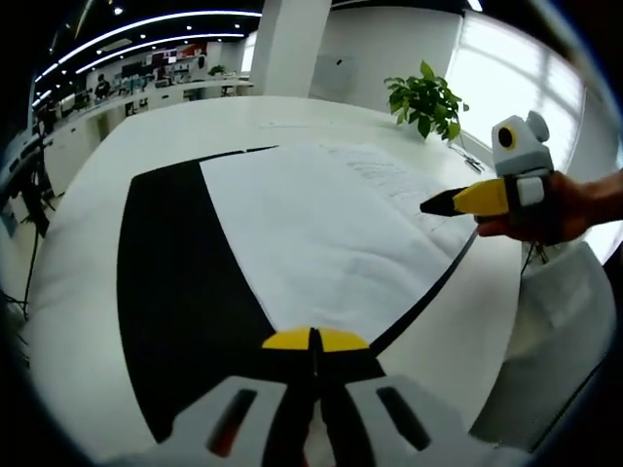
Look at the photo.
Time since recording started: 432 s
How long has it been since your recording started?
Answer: 432 seconds
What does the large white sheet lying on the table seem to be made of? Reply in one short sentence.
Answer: It looks like paper or thin cloth.
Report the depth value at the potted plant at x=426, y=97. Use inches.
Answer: approx. 24.8 inches
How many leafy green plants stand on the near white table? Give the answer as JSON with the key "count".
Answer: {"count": 1}
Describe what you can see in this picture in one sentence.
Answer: A fisheye view of a bright office shows a white table with a black mat and a large white sheet on it, a leafy green plant near the far edge, and a hand holding a white and yellow gripper-like device on the right.
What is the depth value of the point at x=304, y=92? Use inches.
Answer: approx. 99.0 inches
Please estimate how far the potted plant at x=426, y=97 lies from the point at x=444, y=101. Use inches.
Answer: approx. 3.5 inches
